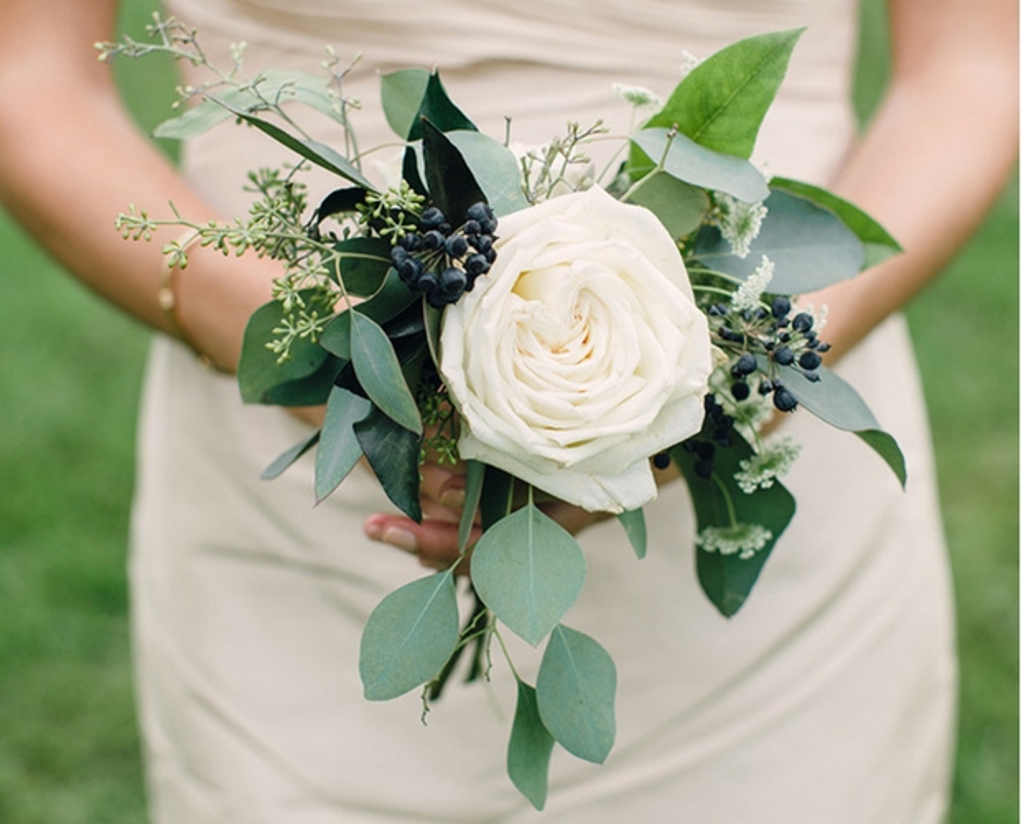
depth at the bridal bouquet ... 0.63 m
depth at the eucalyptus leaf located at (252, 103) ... 0.71 m
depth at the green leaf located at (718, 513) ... 0.76 m
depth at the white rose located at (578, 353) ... 0.62 m
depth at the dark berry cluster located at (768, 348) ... 0.66 m
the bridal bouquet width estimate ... 0.28 m
